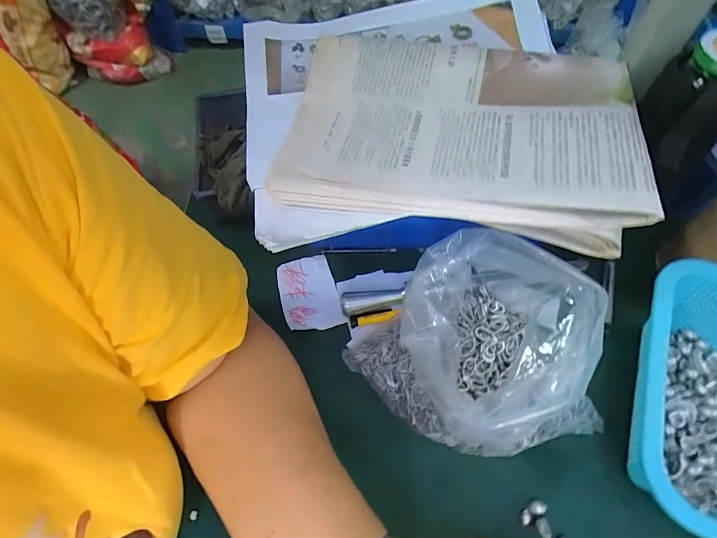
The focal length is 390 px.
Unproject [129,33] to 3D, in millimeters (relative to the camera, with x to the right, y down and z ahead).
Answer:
(-1291, -1327, 2208)

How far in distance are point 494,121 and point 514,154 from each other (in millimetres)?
40

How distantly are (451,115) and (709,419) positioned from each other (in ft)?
1.026

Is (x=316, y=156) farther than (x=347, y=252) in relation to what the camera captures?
No

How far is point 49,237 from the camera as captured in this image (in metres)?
0.143

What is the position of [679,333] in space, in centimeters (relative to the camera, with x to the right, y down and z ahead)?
(27.7, 5.6, 33.8)

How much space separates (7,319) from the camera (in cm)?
13.3

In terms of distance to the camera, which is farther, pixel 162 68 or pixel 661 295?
pixel 162 68

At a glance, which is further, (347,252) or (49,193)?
(347,252)

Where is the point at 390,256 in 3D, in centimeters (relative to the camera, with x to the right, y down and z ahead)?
(3.2, -1.2, 39.5)

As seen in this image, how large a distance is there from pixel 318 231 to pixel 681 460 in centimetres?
32.1

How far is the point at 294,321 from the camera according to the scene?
35.8 cm

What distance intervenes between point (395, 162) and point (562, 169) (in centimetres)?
12.3

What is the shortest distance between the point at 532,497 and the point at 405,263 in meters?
0.216

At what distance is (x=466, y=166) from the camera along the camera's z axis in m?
0.300

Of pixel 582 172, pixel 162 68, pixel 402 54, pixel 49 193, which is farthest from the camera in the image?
pixel 162 68

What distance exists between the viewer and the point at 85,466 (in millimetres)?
164

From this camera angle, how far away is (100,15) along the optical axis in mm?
2141

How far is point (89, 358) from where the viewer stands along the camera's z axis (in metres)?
0.165

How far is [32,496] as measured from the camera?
0.479 ft

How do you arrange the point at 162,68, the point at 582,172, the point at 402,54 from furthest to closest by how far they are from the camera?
the point at 162,68
the point at 402,54
the point at 582,172

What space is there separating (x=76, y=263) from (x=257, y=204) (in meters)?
0.176

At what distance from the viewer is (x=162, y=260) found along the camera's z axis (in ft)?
0.619
